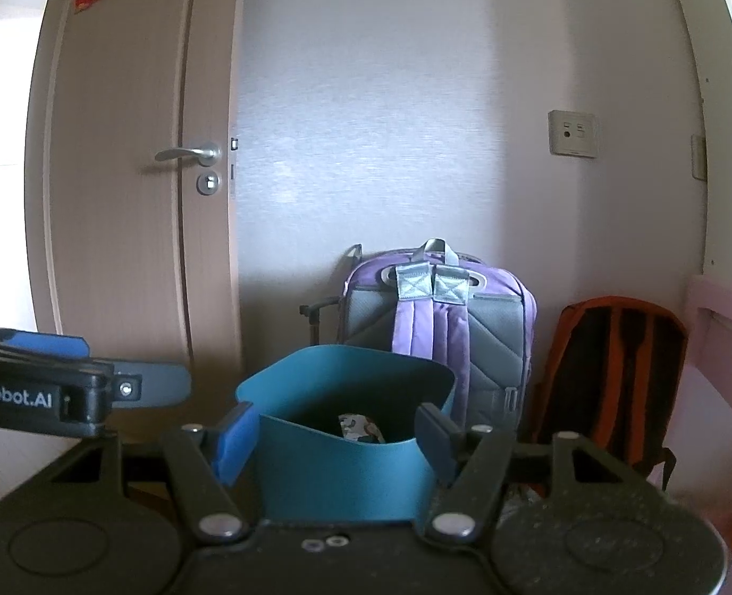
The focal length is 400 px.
**Question:** Report the depth value at the surface at (154, 308).
**Answer:** Looks like 87.8 cm.

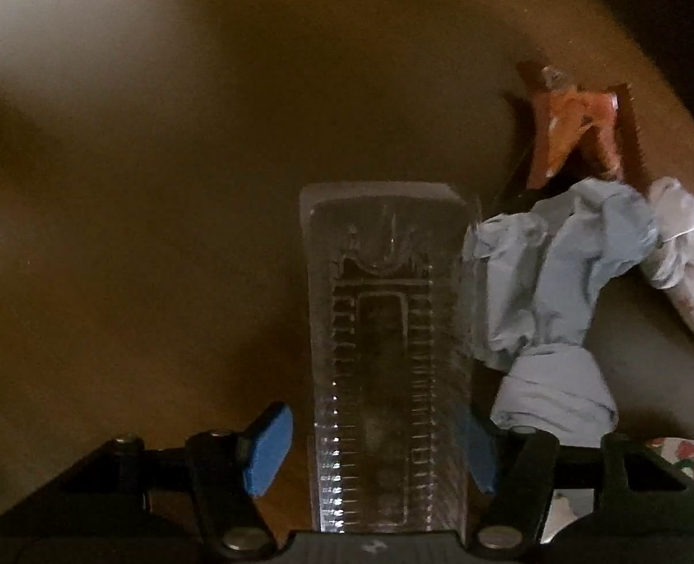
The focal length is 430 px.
**Question:** Report the depth value at the surface at (690, 280).
**Answer:** Looks like 17.0 cm.

